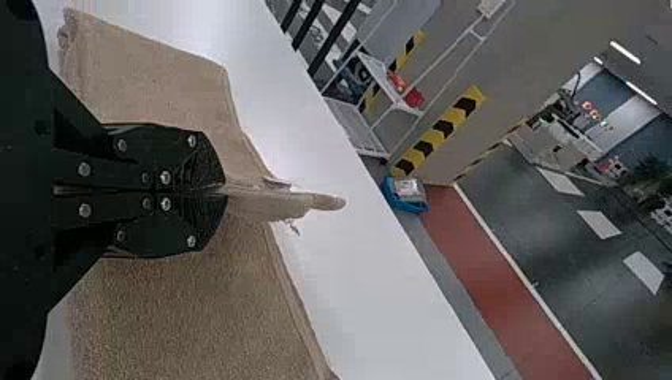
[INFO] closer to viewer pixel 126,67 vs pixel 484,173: pixel 126,67
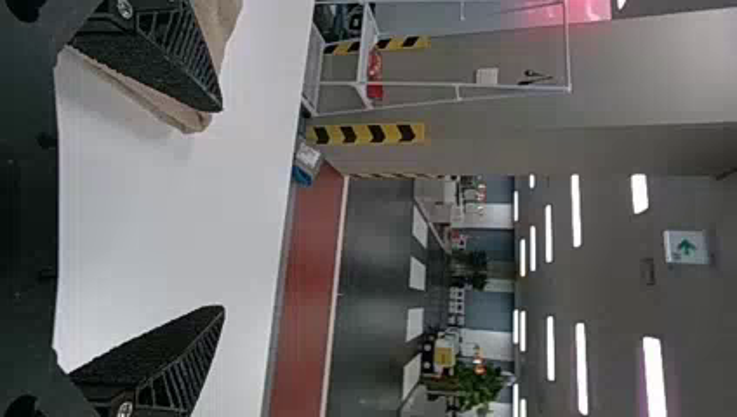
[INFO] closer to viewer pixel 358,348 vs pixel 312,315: pixel 312,315
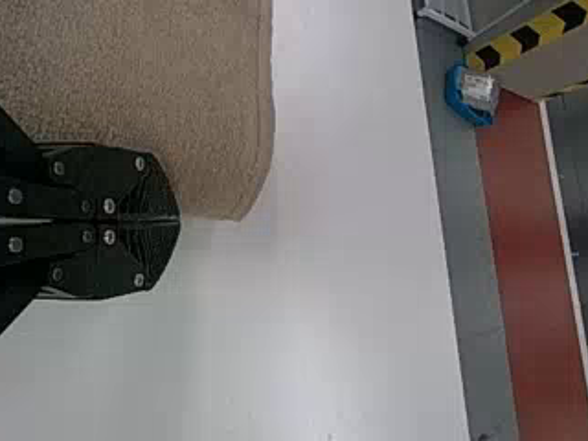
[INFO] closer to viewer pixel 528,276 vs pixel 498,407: pixel 498,407
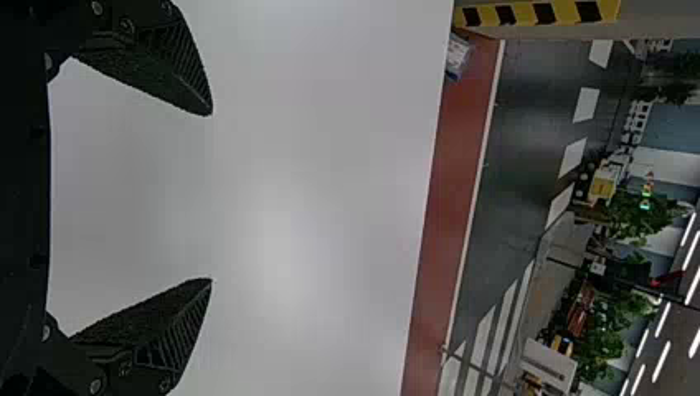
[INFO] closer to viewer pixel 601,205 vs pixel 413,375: pixel 413,375
